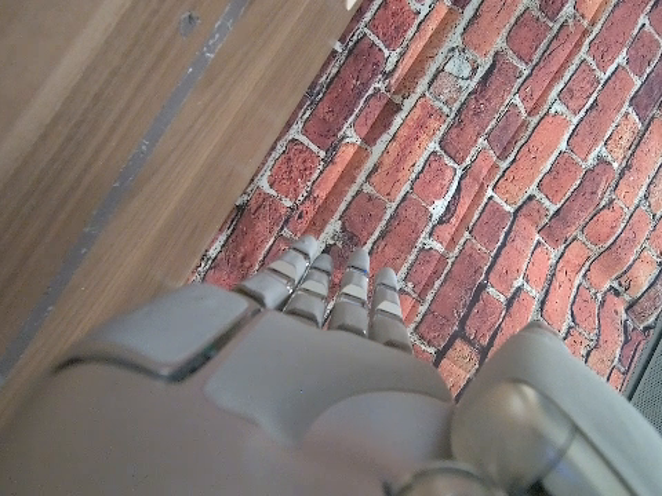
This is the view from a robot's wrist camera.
What's the z-distance of the surface at (199, 65) from the camera? Measure in m.
0.243
How far away does the surface at (115, 120) sit from the point where this was shot? Measure in m.
0.204
depth of the surface at (350, 230)
Measure in m.
0.522
I'm trying to figure out if the surface at (637, 226) or the surface at (91, 132) is closer to the camera. Which?
surface at (91, 132)
does the surface at (156, 178) sit closer to the lens than the surface at (200, 46) does
(yes/no)
No
I need the actual distance from the surface at (637, 226) to the surface at (156, 178), not the on-screen one. Measure in m.
0.810
